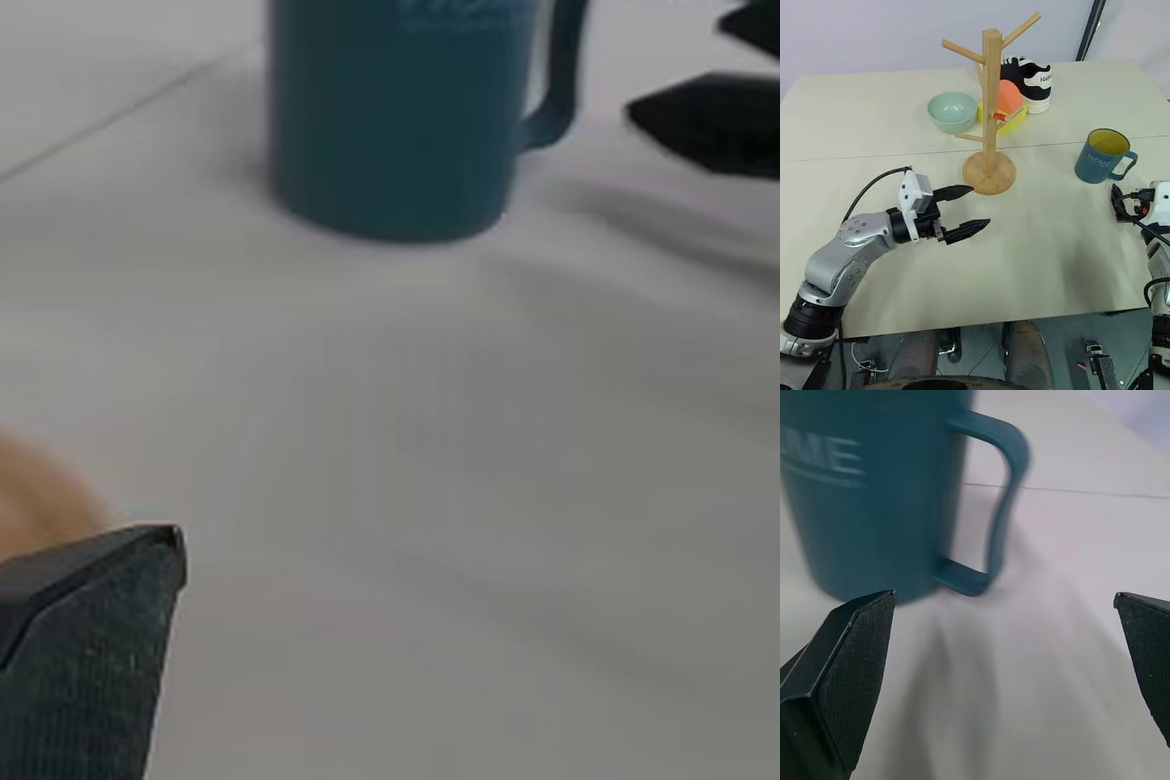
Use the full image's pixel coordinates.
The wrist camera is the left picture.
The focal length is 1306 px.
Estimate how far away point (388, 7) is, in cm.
33.7
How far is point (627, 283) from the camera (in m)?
0.377
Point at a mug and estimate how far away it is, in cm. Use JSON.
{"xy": [411, 33], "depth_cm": 34.2}
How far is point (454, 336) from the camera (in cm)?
33.9
